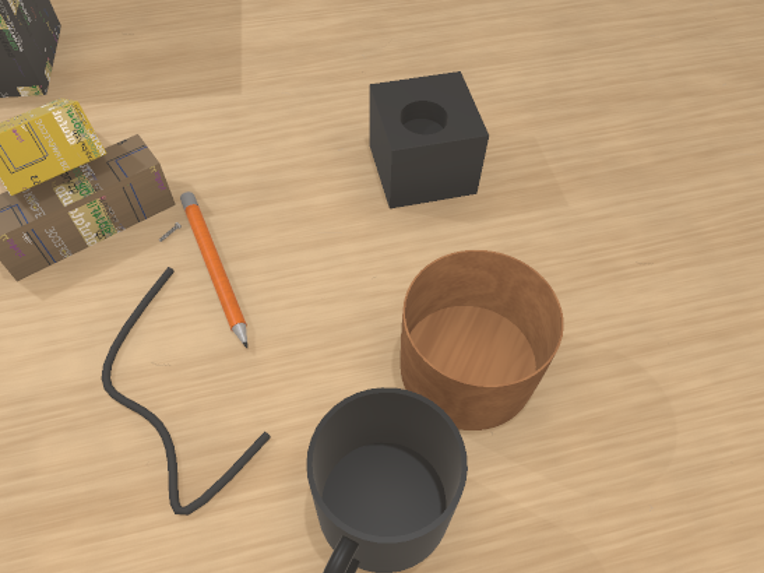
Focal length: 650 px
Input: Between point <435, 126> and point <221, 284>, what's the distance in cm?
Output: 20.2 cm
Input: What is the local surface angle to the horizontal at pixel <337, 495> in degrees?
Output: 0 degrees
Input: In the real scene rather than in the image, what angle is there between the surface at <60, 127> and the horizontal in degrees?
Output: 56 degrees
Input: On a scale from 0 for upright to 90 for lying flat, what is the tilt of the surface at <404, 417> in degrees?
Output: 0 degrees
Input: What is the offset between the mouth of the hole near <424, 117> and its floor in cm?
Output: 1.7 cm
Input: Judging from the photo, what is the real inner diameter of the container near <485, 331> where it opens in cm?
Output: 9.3 cm
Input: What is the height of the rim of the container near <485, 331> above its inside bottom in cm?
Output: 6.2 cm
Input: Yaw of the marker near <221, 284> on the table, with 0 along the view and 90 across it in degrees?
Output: 26 degrees
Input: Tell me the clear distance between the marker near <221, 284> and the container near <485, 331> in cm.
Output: 10.5 cm
